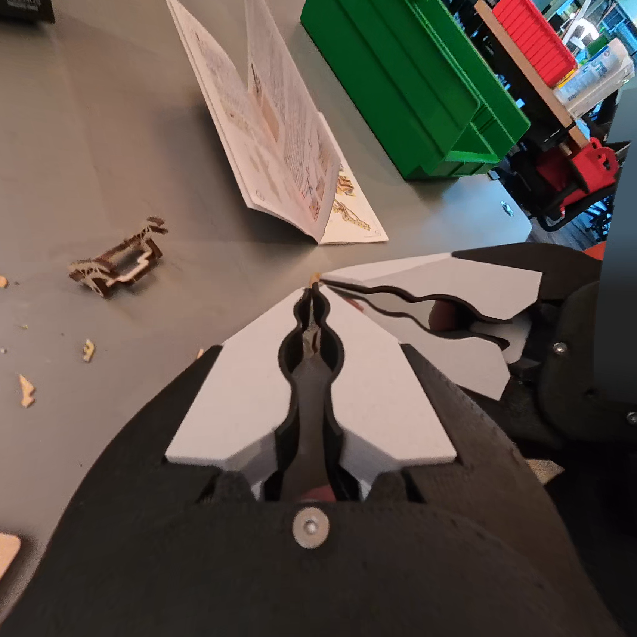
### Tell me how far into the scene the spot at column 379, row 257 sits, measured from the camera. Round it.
around 28 cm

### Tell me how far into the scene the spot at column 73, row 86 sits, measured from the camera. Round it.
around 18 cm

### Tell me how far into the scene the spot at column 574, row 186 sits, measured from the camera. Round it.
around 166 cm

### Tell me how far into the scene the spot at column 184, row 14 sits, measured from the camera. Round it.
around 20 cm

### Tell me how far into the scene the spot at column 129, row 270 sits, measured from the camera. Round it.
around 15 cm

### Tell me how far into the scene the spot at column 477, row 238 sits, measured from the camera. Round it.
around 42 cm

